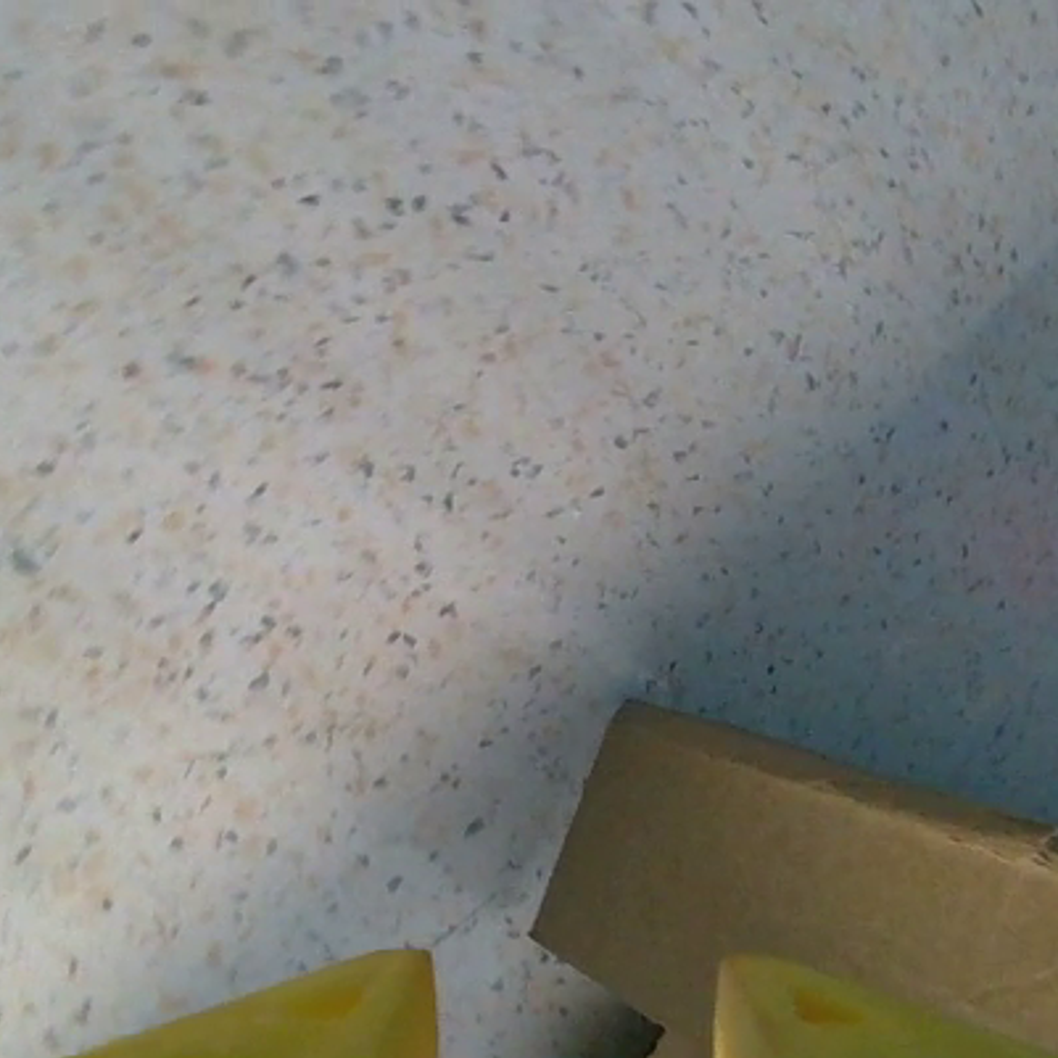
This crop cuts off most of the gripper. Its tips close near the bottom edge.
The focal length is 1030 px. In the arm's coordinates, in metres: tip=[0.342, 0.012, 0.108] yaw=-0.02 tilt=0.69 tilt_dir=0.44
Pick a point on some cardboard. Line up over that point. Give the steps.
Cardboard: pixel (724, 842)
Spot straight below the gripper: (229, 751)
Gap right in the picture ≈ 0.069 m
Gap up in the picture ≈ -0.017 m
Picture right, in the arm's axes = (cos(yaw), sin(yaw)) = (cos(-0.02), sin(-0.02)) = (1.000, -0.020)
Picture up, in the arm's axes = (-sin(yaw), cos(yaw)) = (0.020, 1.000)
Move = gap right × picture right + gap up × picture up = 0.069 × (1.000, -0.020) + (-0.017) × (0.020, 1.000) = (0.069, -0.018) m
Goal = tip + move = (0.342, 0.012) + (0.069, -0.018) = (0.411, -0.006) m
Length of the move = √(0.069² + (-0.018)²) = 0.071 m
Lined up to begin with (within 0.02 m)? 0.071 ≥ 0.02, so no
